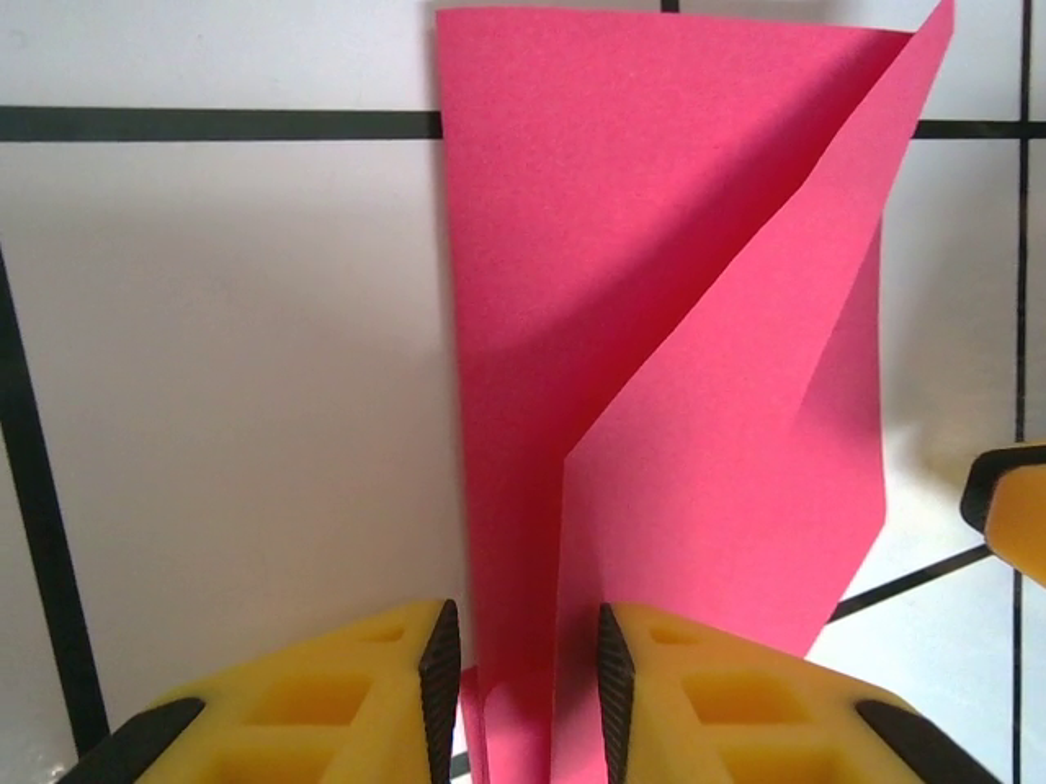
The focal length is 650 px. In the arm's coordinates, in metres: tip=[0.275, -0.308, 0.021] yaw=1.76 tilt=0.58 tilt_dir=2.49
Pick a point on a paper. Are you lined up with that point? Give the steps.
Paper: pixel (670, 180)
Spot straight below the gripper: (502, 606)
Offset right in the picture ≈ 0.029 m
Offset up in the picture ≈ 0.069 m
Picture right, in the arm's axes = (cos(yaw), sin(yaw)) = (cos(1.76), sin(1.76)) = (-0.188, 0.982)
Picture up, in the arm's axes = (-sin(yaw), cos(yaw)) = (-0.982, -0.188)
Move = offset right * picture right + offset up * picture up = 0.029 * (-0.188, 0.982) + 0.069 * (-0.982, -0.188) = (-0.073, 0.016) m
Goal = tip + move = (0.275, -0.308) + (-0.073, 0.016) = (0.202, -0.292) m
Length of the move = sqrt((-0.073)^2 + 0.016^2) = 0.075 m
Lined up (within 0.02 m)? 0.075 >= 0.02, so no
